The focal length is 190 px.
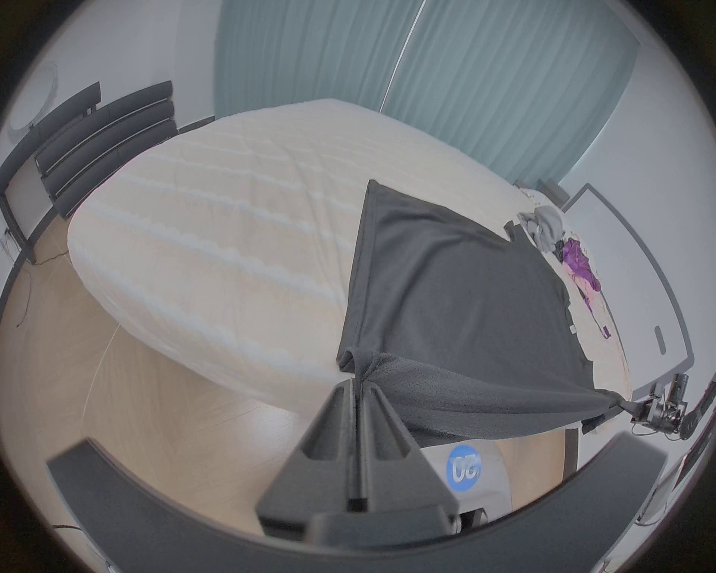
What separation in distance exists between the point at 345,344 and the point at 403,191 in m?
0.32

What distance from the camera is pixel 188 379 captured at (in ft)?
1.33

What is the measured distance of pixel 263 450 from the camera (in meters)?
0.38

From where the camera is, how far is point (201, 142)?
0.28 meters

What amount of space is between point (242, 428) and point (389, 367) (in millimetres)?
531

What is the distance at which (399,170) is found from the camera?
423 millimetres

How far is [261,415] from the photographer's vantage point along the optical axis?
430 mm

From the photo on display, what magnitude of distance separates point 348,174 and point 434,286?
0.26 m

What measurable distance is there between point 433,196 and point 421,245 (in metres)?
0.20

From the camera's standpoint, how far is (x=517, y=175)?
1.27m

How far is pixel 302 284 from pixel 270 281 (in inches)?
1.27

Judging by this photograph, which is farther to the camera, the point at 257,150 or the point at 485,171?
the point at 485,171

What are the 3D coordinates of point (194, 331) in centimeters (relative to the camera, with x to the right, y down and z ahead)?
(-15.3, 4.2, 14.7)

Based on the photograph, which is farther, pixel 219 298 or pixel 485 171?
pixel 485 171

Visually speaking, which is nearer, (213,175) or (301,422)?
(213,175)

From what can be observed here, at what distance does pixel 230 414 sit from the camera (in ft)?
1.32

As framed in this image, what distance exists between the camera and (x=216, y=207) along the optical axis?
204 mm

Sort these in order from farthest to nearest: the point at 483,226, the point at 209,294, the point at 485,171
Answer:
the point at 485,171 → the point at 483,226 → the point at 209,294

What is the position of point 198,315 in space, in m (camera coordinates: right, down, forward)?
(-0.147, 0.027, 0.148)

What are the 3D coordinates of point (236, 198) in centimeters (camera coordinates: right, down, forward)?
(-16.3, -11.9, 22.2)

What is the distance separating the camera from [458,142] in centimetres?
120.1

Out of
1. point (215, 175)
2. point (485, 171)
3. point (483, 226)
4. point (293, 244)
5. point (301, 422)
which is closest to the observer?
point (293, 244)

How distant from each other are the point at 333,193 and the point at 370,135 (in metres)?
0.45
